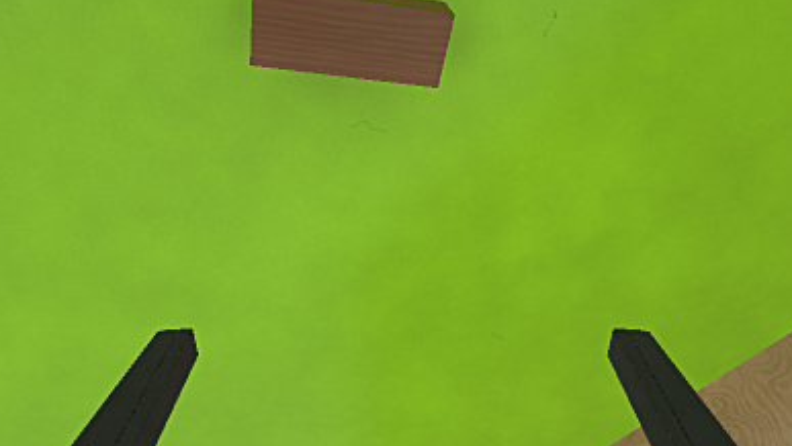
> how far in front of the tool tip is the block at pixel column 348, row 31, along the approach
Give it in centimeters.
9.7 cm more.
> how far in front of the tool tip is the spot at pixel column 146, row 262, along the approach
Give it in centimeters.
11.2 cm more.
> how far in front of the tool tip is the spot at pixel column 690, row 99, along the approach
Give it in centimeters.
13.6 cm more.
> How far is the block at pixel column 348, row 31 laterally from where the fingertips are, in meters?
I'd say 0.016 m to the left.
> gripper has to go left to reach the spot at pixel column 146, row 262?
yes
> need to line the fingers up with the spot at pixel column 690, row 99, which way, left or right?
Right, I think.
